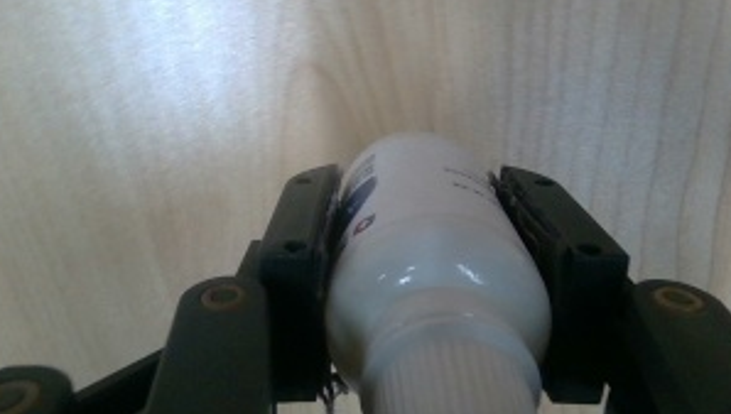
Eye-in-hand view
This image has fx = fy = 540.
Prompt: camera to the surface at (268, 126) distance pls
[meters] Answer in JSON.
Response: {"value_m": 0.125}

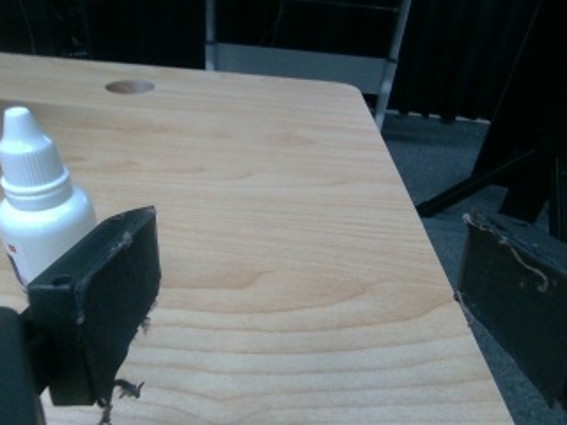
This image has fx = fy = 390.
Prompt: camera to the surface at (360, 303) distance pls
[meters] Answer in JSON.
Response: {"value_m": 0.176}

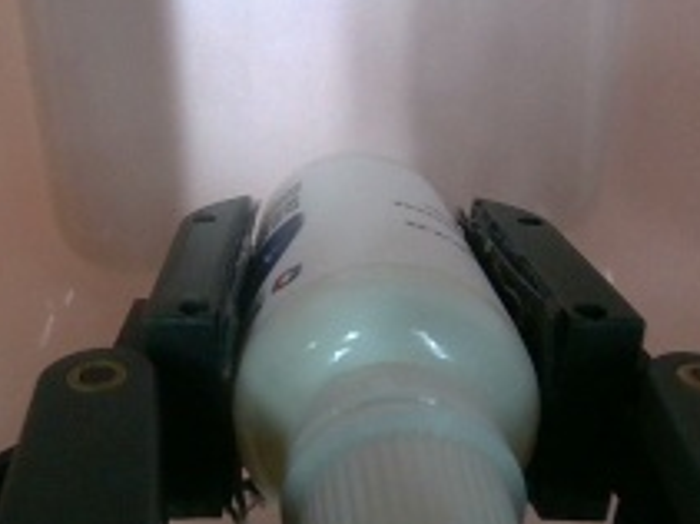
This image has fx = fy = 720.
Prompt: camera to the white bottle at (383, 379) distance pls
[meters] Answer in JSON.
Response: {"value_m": 0.068}

